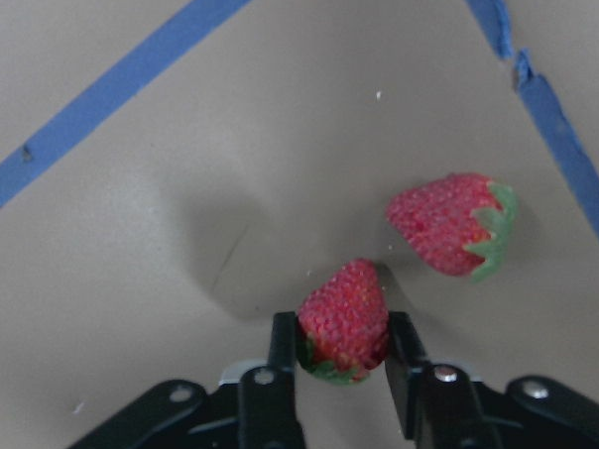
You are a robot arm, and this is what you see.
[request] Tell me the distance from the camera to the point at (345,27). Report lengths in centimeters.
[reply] roughly 13.7 cm
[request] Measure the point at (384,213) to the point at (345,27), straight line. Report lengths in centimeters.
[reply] roughly 5.9 cm
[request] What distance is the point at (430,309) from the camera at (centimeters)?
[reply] roughly 16.3 cm
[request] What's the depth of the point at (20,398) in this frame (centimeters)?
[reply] roughly 16.6 cm
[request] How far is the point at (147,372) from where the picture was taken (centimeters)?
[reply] roughly 16.5 cm
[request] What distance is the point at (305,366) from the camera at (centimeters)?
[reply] roughly 14.2 cm
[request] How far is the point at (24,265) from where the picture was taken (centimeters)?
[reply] roughly 15.3 cm
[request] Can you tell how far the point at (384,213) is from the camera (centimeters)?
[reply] roughly 15.3 cm
